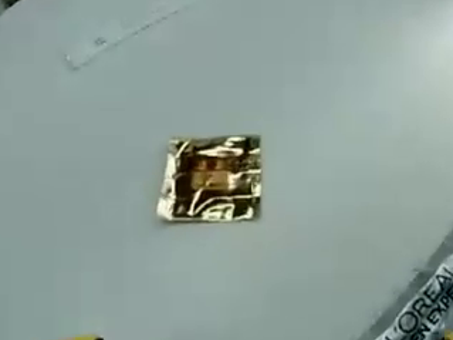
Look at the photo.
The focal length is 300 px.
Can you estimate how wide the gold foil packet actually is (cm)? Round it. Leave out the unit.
6
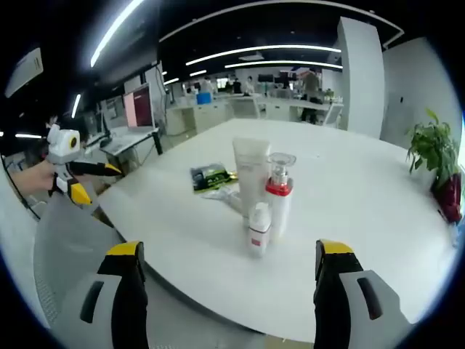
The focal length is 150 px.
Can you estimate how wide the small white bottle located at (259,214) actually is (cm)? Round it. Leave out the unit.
3
